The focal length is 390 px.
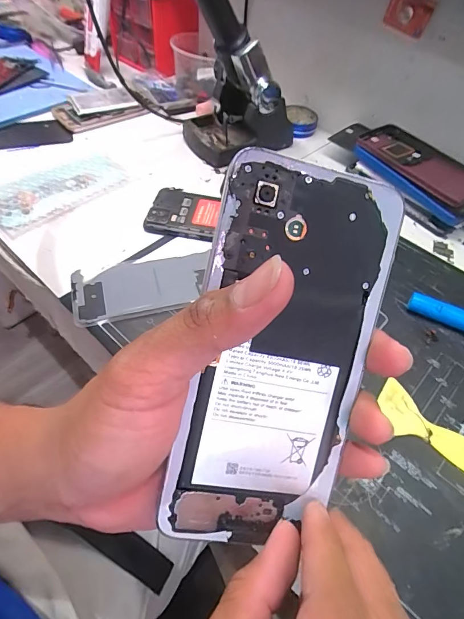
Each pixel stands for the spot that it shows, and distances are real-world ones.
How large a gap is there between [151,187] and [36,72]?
1.077 feet

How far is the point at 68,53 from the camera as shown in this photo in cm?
73.9

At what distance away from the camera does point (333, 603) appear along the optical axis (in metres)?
0.124

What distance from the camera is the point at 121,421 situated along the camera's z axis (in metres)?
0.133

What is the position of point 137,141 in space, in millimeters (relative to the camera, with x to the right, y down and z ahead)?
(-132, -236, 546)

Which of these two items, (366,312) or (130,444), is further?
(366,312)

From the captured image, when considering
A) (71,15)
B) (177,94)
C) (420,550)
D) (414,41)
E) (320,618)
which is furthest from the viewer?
(71,15)

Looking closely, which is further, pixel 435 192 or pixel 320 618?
pixel 435 192

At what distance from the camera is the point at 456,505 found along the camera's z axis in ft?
0.930

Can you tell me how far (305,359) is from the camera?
0.165m

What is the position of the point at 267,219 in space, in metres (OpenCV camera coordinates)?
(0.014, -0.036, 0.155)

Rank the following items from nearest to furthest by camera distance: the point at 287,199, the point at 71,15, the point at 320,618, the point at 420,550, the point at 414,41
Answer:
the point at 320,618
the point at 287,199
the point at 420,550
the point at 414,41
the point at 71,15

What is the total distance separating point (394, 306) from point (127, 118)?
473 mm

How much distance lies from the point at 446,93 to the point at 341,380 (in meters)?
0.557

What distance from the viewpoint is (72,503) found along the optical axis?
158 millimetres

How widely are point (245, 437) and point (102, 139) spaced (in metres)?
0.521

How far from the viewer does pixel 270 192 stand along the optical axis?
0.152m

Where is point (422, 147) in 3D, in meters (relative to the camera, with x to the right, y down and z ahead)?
(0.262, -0.222, 0.537)

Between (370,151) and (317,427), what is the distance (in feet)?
1.500

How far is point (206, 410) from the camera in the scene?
6.34 inches

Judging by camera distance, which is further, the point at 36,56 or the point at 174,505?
the point at 36,56

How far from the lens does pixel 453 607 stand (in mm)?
246

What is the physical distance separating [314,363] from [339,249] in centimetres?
4.9
